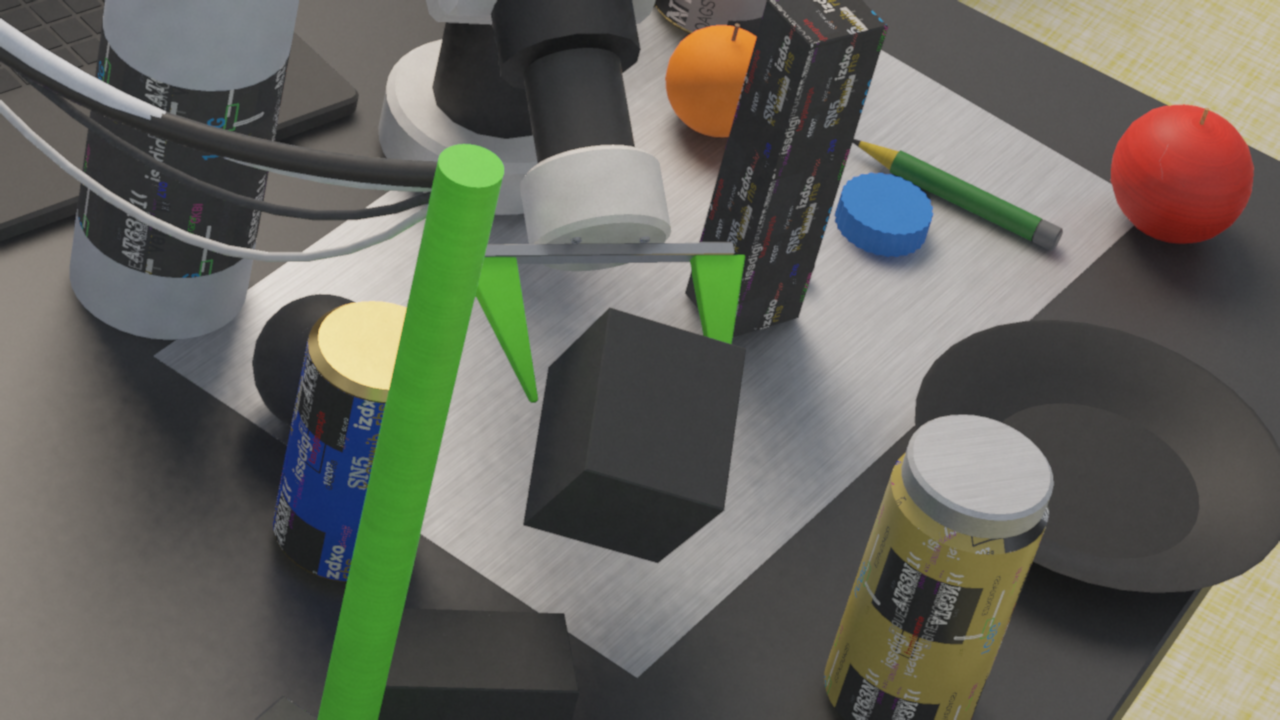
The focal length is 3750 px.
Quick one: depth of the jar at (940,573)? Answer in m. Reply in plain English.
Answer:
The range from the camera to the jar at (940,573) is 1.64 m.
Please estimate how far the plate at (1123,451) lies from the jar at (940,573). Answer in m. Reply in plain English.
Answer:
The vector from the plate at (1123,451) to the jar at (940,573) has a length of 0.29 m.
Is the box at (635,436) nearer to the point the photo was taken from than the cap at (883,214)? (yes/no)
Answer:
Yes
